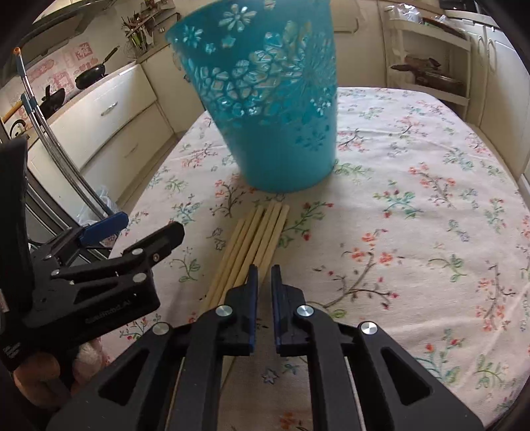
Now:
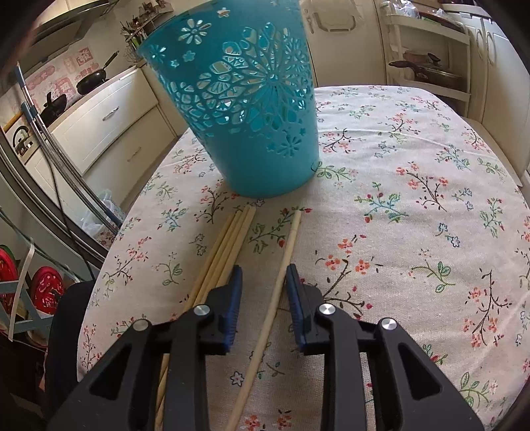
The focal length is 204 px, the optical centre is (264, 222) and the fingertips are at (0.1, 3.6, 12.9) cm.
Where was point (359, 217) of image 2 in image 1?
[378, 213]
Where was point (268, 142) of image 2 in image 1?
[296, 136]
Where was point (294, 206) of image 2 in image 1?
[315, 201]
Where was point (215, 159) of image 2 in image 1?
[237, 152]
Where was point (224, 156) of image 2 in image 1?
[247, 149]
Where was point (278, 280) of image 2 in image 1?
[307, 273]
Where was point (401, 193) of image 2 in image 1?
[415, 191]
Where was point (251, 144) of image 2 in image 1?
[277, 137]
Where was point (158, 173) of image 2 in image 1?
[165, 167]
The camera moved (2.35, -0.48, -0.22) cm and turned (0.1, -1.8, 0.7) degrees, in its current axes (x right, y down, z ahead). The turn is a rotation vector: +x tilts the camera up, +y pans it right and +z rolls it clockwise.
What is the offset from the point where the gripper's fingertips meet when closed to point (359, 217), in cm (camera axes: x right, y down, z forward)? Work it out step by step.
In image 1: (378, 213)
Lens distortion: too large to triangulate
Estimated depth ≈ 14.2 cm
Right of the camera ≈ 7.2 cm
Down from the camera ≈ -0.3 cm
From the fingertips = (right, down, depth) − fingertips = (7.2, -0.3, 14.2) − (0.1, 3.6, 12.9) = (7.1, -3.9, 1.3) cm
Between the fingers? no
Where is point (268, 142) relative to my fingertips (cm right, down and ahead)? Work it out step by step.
In image 1: (296, 136)
Lens distortion: small
Without the rotation = (296, 136) rotated by (-0.1, 1.8, -0.7) degrees = (302, 136)
Disparity in x = 302 − 268 = 34 px
Pixels from centre = 302 − 264 = 38 px
Depth = (focal length × move right − pixels from centre × move ahead) / disparity = (204 × 2.35 − 38 × (-0.22)) / 34 = (479.4 − (-8.36)) / 34 = 487.76 / 34 = 14.3 cm
Right of the camera ≈ 0.3 cm
Down from the camera ≈ -5.9 cm
From the fingertips = (right, down, depth) − fingertips = (0.3, -5.9, 14.3) − (0.1, 3.6, 12.9) = (0.2, -9.5, 1.4) cm
Between the fingers? no
